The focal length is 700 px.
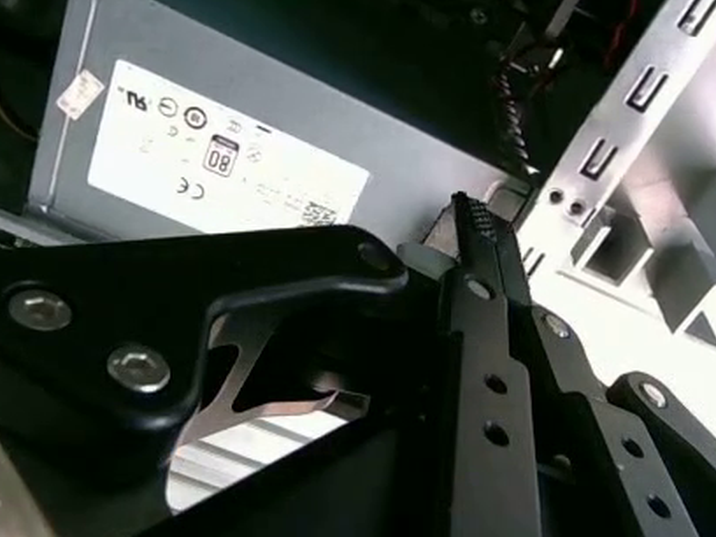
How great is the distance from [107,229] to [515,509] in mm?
189

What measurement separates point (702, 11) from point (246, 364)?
13.8 cm

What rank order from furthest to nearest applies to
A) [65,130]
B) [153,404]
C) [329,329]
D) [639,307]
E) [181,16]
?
[639,307] > [65,130] > [181,16] > [329,329] > [153,404]

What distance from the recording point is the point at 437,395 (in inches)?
3.59

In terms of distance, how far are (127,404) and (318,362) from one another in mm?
44

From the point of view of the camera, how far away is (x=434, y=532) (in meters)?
0.067

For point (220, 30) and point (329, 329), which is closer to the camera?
point (329, 329)

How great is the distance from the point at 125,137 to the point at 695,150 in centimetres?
27.7

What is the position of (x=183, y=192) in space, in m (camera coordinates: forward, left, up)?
(0.220, 0.053, 0.023)

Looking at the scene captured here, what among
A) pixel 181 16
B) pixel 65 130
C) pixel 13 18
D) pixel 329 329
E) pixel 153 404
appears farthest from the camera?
pixel 13 18

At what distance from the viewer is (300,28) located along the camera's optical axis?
0.755ft

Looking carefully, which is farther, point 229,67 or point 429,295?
point 229,67

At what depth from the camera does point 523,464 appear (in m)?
0.081

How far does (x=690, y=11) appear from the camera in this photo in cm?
16.2

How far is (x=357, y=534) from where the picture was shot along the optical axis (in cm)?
7.2

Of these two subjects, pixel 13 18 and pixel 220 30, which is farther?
pixel 13 18

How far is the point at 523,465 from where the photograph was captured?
0.263 feet

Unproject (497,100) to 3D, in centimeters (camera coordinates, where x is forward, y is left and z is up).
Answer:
(26.6, -5.4, 6.5)

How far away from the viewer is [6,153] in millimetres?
270

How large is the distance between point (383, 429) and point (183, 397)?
0.026 metres

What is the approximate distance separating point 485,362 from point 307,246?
3.3 cm

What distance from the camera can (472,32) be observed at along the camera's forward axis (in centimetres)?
32.2

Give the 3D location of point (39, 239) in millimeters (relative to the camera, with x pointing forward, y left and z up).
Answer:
(224, 98, 9)
